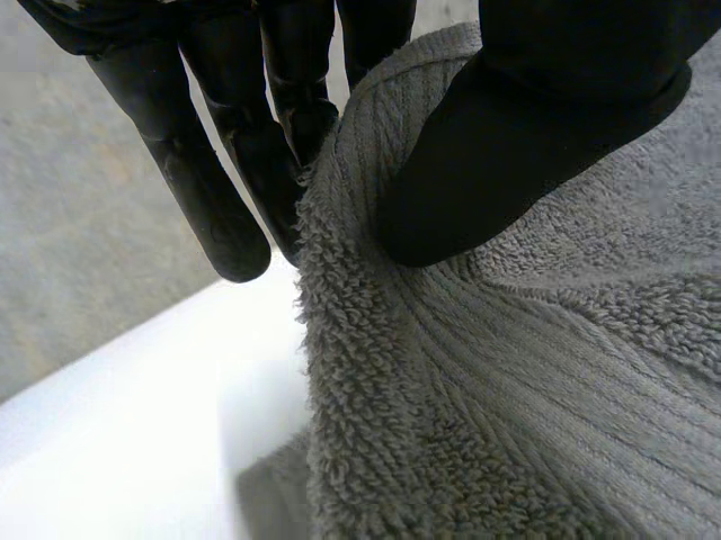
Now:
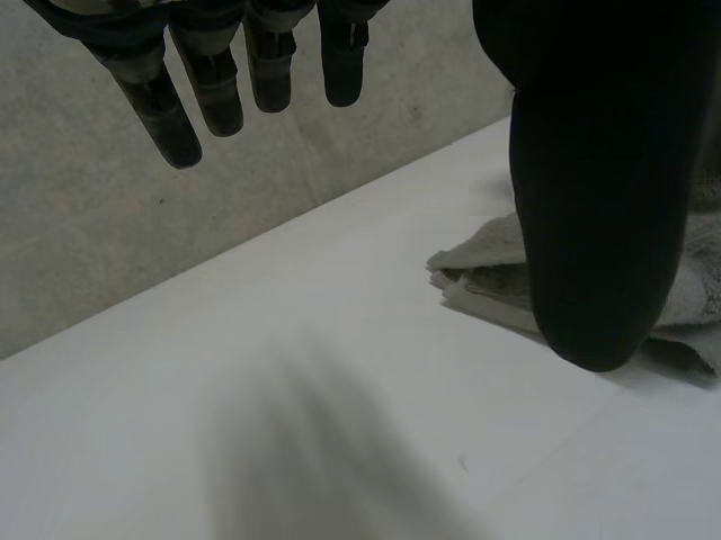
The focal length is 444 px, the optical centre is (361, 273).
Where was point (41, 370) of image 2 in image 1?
[102, 383]
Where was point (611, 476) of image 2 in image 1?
out of view
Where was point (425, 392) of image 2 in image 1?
out of view
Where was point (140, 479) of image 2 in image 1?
out of view
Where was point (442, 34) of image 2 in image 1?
out of view
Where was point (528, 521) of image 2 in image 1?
out of view
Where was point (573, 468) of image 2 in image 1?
out of view
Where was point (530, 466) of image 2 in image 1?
out of view
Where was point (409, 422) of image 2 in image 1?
out of view
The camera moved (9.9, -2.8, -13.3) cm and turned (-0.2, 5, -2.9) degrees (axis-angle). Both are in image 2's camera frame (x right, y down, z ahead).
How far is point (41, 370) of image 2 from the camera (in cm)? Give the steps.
Same point in image 1: (102, 383)
Lens distortion: small
Without the rotation = (102, 383) rotated by (0.2, -5, 2.9) degrees = (42, 373)
Disparity in y = 373 - 370 = 3 px, too small to triangulate
Depth ~ 51.1 cm
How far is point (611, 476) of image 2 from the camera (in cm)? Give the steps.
Same point in image 1: out of view, so can't triangulate
Depth ~ 24.2 cm
